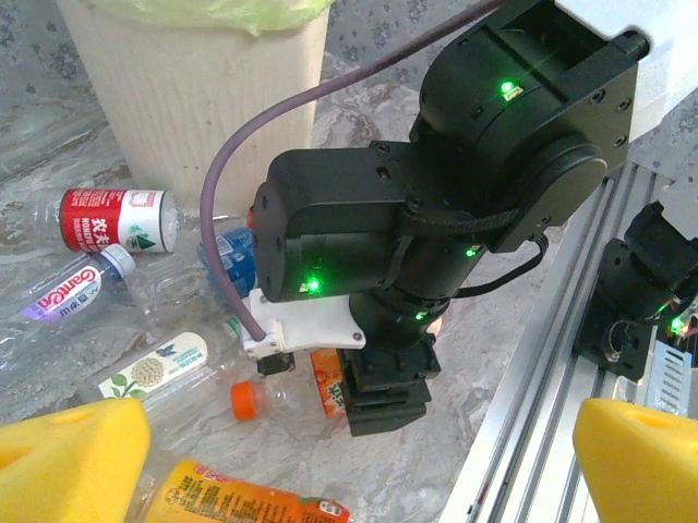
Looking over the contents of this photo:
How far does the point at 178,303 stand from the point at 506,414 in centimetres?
31.4

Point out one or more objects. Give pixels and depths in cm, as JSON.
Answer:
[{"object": "orange juice bottle", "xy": [235, 499], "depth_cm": 27.2}, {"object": "green-and-white labelled bottle", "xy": [153, 365], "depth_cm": 31.8}]

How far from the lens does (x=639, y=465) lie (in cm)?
7.3

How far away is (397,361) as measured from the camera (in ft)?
0.910

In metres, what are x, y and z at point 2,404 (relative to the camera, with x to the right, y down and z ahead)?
(-0.283, 0.115, 0.341)

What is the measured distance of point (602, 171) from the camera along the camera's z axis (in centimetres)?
16.9

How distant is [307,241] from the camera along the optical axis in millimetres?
180

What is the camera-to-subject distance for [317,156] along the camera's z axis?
187mm

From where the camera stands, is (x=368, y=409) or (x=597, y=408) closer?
(x=597, y=408)

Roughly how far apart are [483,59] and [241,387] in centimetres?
29.2

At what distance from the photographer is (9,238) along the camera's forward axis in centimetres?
44.0

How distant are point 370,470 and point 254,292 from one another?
188 millimetres

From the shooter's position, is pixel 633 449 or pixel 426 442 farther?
pixel 426 442

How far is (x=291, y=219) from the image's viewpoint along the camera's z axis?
0.170m

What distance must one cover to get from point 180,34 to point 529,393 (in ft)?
1.414

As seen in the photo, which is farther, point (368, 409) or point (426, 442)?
point (426, 442)

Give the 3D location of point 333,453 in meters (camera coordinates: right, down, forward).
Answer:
(-0.017, 0.158, 0.352)

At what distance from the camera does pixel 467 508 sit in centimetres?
33.9
